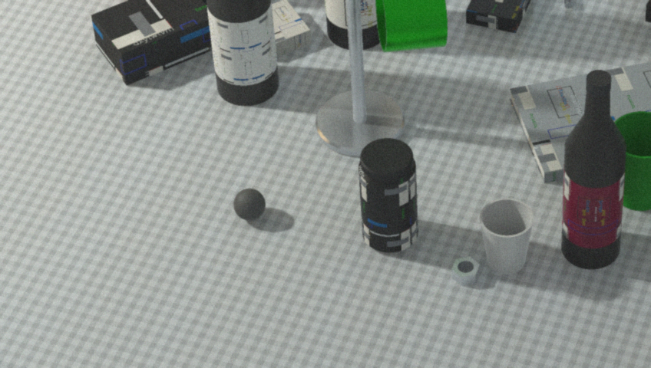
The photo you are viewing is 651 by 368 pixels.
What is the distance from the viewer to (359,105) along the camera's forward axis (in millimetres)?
2995

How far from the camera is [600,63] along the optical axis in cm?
309.9

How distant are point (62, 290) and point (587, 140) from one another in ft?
2.323

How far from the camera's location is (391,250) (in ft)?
9.369

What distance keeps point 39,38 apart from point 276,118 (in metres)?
0.396

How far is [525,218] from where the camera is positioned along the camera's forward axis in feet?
9.225

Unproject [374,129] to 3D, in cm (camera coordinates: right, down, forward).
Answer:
(6.7, -7.5, 301.0)

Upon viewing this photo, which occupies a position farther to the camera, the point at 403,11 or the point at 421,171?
the point at 421,171

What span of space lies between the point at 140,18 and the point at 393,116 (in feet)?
1.302

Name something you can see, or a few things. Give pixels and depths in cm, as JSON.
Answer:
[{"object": "bottle", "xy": [593, 181], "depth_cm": 271.2}, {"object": "ball", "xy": [249, 204], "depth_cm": 289.1}]

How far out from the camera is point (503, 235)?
2.767 meters

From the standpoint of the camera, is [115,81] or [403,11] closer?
[403,11]

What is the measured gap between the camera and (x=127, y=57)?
3085 mm

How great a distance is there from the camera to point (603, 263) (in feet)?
9.261

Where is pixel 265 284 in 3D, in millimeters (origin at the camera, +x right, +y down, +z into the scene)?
(-78, 130, 2839)

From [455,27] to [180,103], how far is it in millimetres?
414

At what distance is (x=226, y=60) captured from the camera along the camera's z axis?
3.024 m
